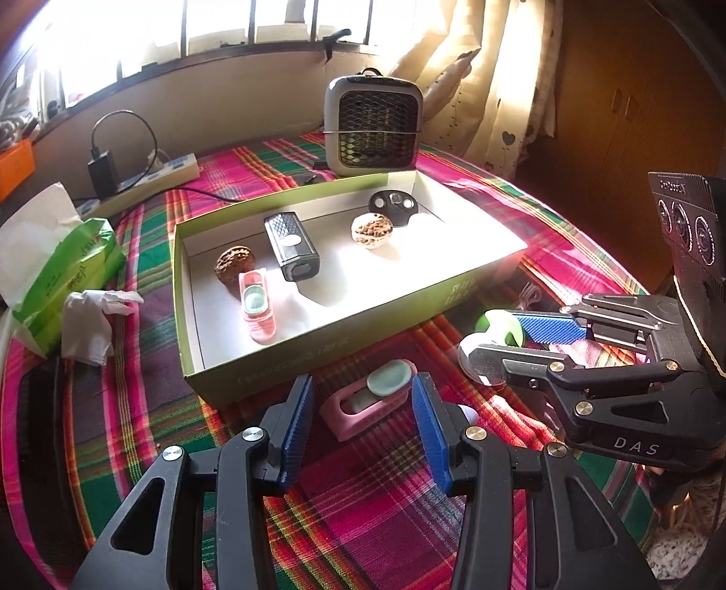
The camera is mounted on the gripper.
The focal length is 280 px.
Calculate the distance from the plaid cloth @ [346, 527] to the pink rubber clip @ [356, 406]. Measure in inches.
They're about 2.3 in apart.
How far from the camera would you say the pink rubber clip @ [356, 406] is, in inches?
The depth is 4.7 in.
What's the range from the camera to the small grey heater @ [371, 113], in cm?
About 25.8 cm from the camera.
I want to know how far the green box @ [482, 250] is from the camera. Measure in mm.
Around 229 mm.
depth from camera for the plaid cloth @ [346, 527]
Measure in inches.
Somewhere near 3.8 in.
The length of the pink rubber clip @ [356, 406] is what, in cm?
It comes to about 5.0 cm.
